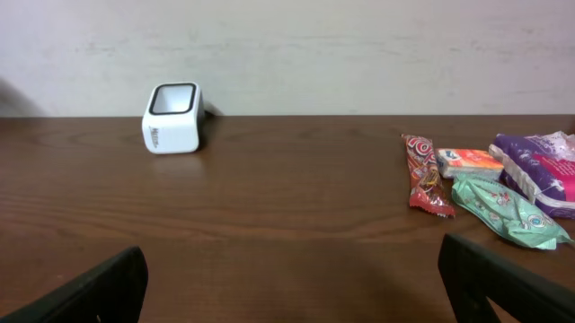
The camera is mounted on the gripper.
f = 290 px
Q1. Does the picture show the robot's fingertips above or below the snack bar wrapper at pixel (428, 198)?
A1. below

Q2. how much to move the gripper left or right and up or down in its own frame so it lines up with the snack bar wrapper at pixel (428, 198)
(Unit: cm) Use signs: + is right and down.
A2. (+16.8, +11.3)

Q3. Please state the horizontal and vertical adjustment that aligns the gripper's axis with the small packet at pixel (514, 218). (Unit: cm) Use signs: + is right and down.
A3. (+23.6, +10.8)

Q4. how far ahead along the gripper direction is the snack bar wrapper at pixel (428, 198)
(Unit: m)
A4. 0.223

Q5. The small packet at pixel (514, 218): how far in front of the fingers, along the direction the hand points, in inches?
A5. 6.9

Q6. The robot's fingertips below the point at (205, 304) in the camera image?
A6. no

